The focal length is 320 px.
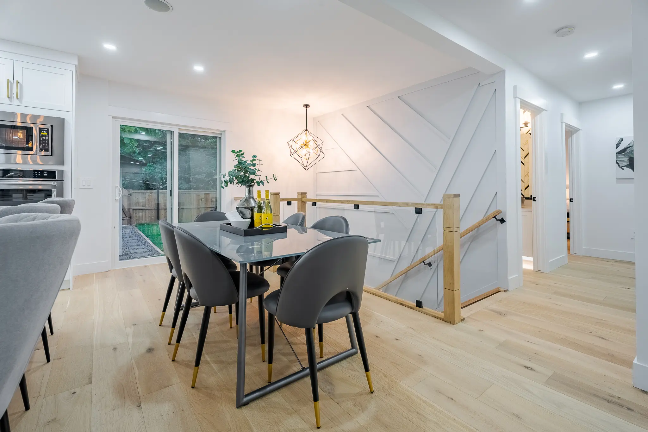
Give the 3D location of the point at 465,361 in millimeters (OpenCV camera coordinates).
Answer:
(834, 857, 1859)

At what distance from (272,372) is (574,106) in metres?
5.64

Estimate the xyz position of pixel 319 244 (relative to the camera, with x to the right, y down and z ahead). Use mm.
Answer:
(-18, 118, 1297)

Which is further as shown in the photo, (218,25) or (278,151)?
(278,151)

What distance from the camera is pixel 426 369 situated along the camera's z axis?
1.77 metres

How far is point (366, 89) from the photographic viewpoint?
4242mm

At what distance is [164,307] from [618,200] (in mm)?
5959

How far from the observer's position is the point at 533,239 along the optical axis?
4098 mm

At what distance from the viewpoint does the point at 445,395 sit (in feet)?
5.08

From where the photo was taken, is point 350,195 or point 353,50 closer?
point 353,50

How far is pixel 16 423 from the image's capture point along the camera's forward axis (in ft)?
4.40

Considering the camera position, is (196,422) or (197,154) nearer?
(196,422)

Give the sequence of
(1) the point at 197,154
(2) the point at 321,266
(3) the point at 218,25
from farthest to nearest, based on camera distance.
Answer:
(1) the point at 197,154 > (3) the point at 218,25 > (2) the point at 321,266

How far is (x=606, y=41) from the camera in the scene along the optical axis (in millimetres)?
2906

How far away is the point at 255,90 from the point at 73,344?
343 centimetres

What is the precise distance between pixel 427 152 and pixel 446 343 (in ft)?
8.30

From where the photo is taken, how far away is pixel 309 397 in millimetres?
1545

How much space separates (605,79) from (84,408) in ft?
19.0

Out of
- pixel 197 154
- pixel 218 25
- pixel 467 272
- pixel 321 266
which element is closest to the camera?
pixel 321 266

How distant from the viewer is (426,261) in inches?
104

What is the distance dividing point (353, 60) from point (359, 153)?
5.69 feet

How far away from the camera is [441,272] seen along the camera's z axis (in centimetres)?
252

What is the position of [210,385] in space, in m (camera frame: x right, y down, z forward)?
(-0.58, 0.87, 1.63)
